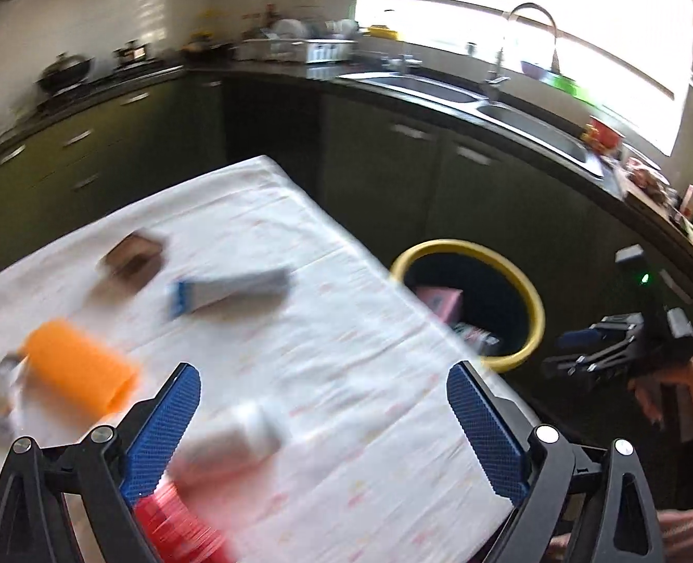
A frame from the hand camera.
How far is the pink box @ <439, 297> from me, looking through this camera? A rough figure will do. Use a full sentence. The distance between the lens and the pink box @ <439, 297> is 473 mm.
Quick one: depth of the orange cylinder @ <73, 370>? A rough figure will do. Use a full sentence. The orange cylinder @ <73, 370> sits 194 mm from the camera.
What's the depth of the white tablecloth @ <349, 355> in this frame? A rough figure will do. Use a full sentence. From the lens, the white tablecloth @ <349, 355> is about 282 mm away.
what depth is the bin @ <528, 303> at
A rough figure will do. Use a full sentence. The camera sees the bin @ <528, 303> at a depth of 428 mm.
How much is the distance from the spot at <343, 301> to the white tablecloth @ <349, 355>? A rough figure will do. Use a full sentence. distance from the spot at <343, 301> to the white tablecloth @ <349, 355> is roughly 64 mm
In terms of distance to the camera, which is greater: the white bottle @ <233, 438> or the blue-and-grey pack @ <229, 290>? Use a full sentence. Depth comparison of the white bottle @ <233, 438> and the blue-and-grey pack @ <229, 290>: the farther is the blue-and-grey pack.
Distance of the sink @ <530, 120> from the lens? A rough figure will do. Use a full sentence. From the lens, the sink @ <530, 120> is about 833 mm away.
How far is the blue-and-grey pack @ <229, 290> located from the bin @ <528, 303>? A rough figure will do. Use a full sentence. Going straight from the blue-and-grey pack @ <229, 290> to the bin @ <528, 303> covers 411 mm.
